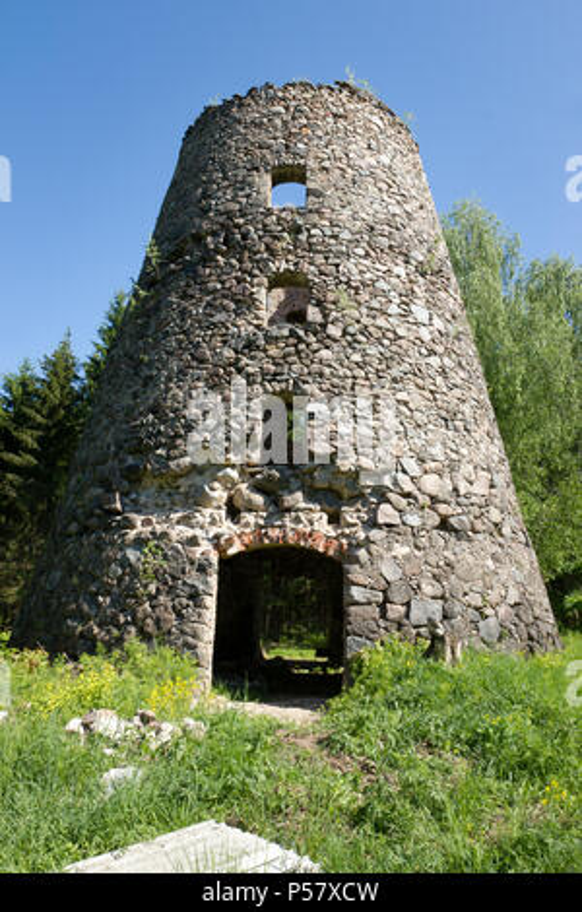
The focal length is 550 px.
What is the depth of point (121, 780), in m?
3.137
